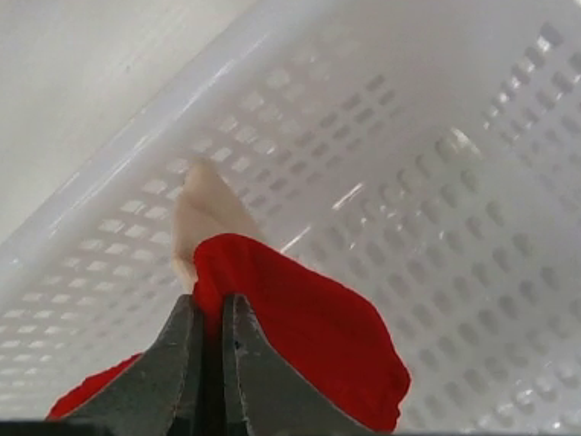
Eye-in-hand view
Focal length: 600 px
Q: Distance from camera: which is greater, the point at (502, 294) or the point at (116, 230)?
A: the point at (502, 294)
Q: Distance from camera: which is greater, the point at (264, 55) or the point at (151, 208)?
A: the point at (151, 208)
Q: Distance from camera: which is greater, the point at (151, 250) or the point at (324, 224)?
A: the point at (324, 224)
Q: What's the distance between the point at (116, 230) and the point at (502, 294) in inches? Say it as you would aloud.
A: six inches
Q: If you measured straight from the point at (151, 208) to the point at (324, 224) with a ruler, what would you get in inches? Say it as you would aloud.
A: three inches
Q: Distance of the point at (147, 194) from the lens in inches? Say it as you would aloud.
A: seven inches
